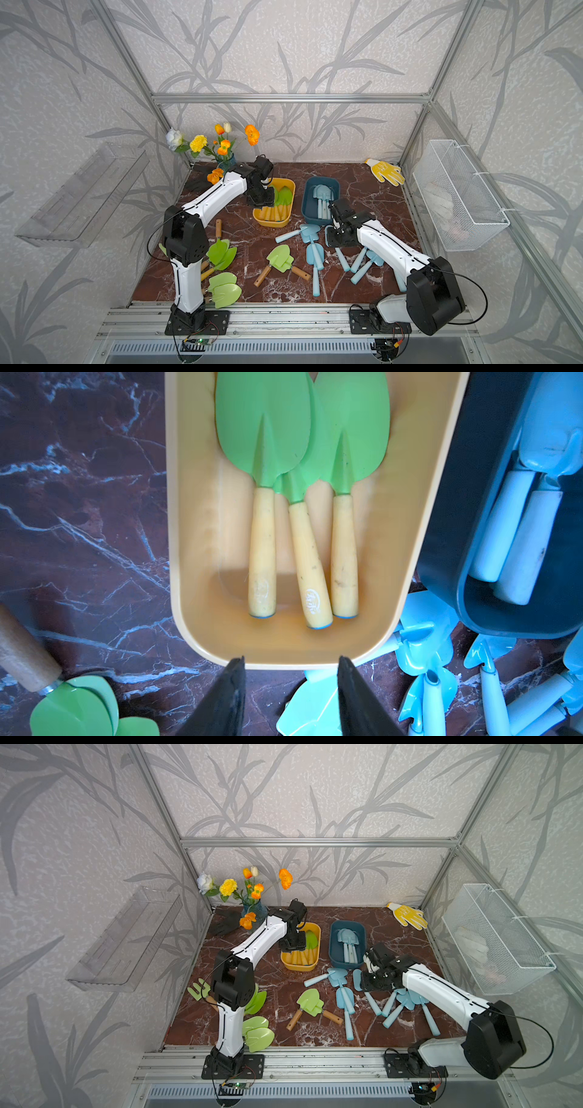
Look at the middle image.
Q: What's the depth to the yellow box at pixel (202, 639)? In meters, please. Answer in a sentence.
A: In this image, the depth of the yellow box at pixel (202, 639) is roughly 0.143 m.
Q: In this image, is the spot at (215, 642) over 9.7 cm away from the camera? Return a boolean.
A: true
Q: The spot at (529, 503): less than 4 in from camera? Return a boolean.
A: false
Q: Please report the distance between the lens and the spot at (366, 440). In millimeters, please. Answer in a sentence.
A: The spot at (366, 440) appears at a camera distance of 171 mm.
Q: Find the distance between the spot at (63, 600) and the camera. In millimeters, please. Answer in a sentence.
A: Along the camera's viewing axis, the spot at (63, 600) is 183 mm out.
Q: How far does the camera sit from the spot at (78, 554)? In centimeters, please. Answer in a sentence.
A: Measured from the camera, the spot at (78, 554) is 17.5 cm away.
